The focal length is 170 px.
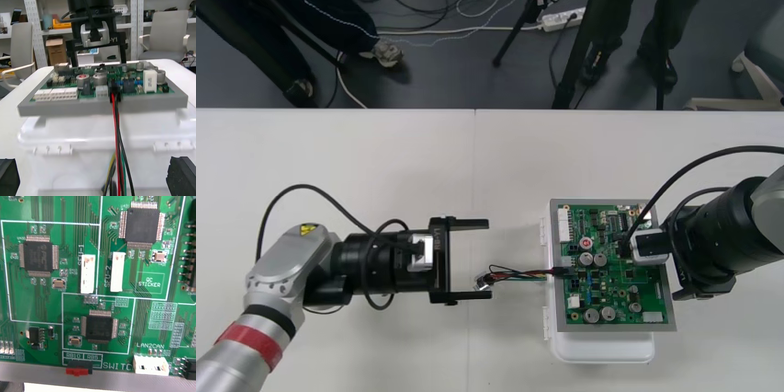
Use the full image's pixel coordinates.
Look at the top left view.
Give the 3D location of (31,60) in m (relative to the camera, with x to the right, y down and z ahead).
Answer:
(-0.482, -0.274, 1.219)

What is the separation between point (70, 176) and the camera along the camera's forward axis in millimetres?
254

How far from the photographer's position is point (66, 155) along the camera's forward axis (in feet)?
0.763

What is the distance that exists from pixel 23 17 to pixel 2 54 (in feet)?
2.364

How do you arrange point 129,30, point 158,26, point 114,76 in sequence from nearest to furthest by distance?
point 114,76, point 158,26, point 129,30

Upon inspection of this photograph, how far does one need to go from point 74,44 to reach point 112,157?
0.204m

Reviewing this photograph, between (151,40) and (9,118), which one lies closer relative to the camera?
(9,118)

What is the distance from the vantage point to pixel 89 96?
212mm

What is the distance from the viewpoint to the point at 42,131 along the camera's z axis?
0.216 meters

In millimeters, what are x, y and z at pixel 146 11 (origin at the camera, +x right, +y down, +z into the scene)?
(638, -1139, 2145)

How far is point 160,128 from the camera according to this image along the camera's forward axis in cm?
20.7

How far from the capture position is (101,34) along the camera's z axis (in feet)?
0.773

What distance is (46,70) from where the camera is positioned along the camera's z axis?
88.6 cm

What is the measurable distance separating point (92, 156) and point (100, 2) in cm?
24.8

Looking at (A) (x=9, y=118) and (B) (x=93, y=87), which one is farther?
(A) (x=9, y=118)

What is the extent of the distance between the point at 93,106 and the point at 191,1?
2949 mm

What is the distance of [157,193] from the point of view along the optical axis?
24.1 centimetres
